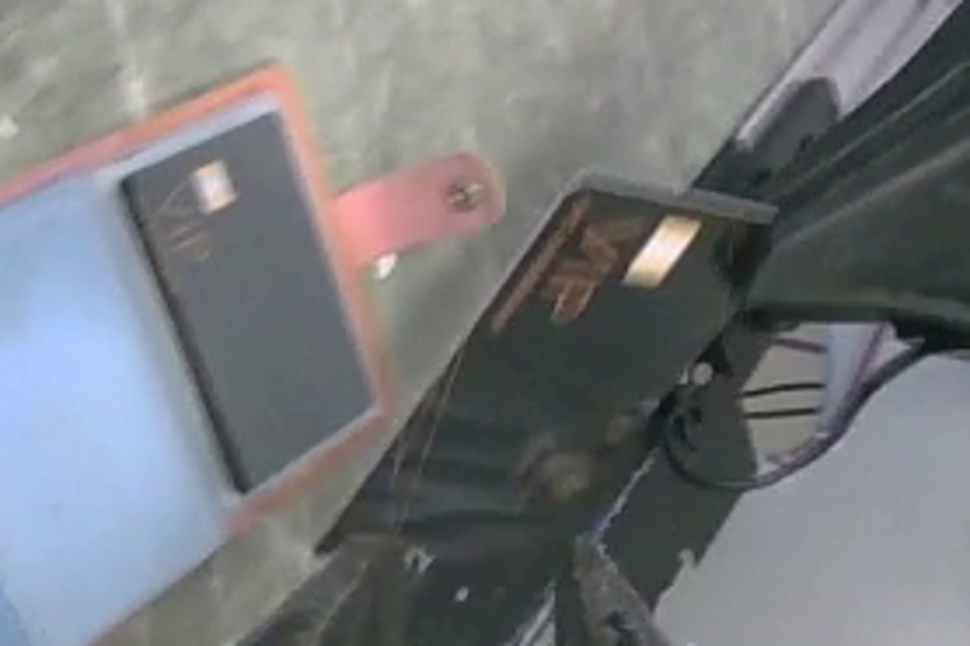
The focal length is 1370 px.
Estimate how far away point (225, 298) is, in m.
0.342
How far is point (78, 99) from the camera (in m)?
0.316
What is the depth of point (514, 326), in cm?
21.2
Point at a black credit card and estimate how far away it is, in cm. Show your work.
Position in the image: (221, 207)
Opposite edges: (198, 143), (314, 450)
Apparent size = √((314 - 198)² + (450 - 143)²) = 328 px
True size ≈ 8.5 cm
Depth = focal length × true size / apparent size = 1370 × 8.5 / 328 = 35.5 cm
